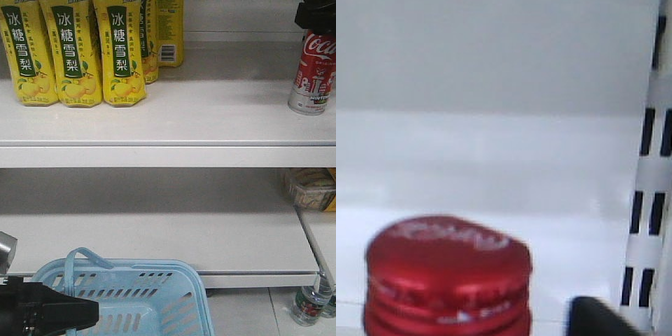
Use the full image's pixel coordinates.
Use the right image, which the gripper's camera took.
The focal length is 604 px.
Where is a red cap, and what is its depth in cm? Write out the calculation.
Pixel: (448, 275)
Edge pixels: (368, 294), (527, 297)
Size in the image = sqrt((527 - 368)^2 + (297 - 294)^2) = 159 px
Real size ≈ 2.4 cm
Depth = focal length * real size / size in the image = 604 * 2.4 / 159 = 9.1 cm
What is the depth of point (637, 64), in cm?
32.0
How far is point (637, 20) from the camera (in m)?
0.313
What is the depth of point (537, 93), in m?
0.336
